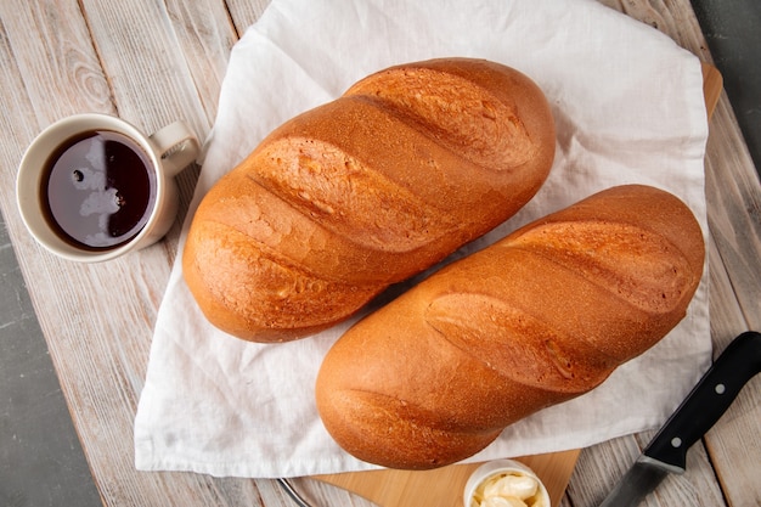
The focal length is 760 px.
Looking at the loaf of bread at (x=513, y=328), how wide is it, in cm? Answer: about 9.9 cm
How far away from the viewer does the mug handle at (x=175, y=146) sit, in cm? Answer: about 48.7 cm
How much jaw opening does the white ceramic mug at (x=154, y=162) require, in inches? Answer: about 3.5 in
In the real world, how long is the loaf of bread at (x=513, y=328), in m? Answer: about 0.250 m
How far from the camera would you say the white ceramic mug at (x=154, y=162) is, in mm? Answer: about 452 mm
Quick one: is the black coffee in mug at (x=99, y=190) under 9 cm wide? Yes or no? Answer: yes
